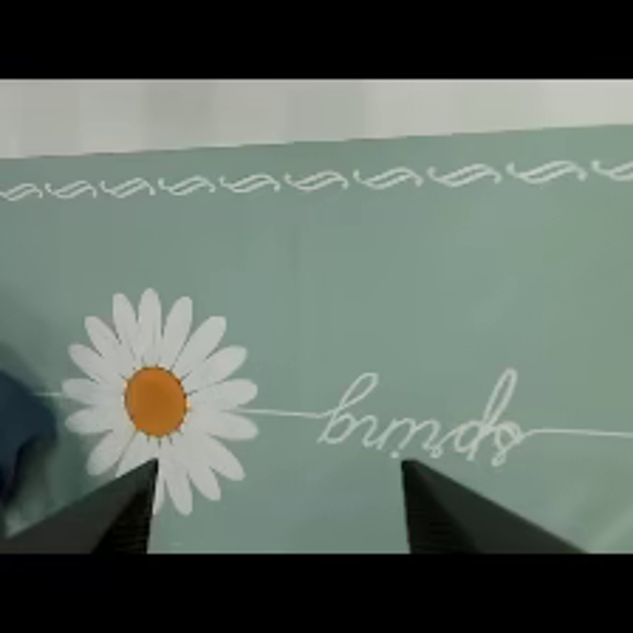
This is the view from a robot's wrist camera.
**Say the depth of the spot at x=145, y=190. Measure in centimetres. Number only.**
36

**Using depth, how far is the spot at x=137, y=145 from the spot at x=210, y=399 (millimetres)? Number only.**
147

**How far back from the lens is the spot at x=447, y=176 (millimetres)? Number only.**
310

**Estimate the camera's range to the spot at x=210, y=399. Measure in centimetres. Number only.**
36

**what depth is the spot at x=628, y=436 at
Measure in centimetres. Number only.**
29

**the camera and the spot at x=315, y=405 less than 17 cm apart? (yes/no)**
no

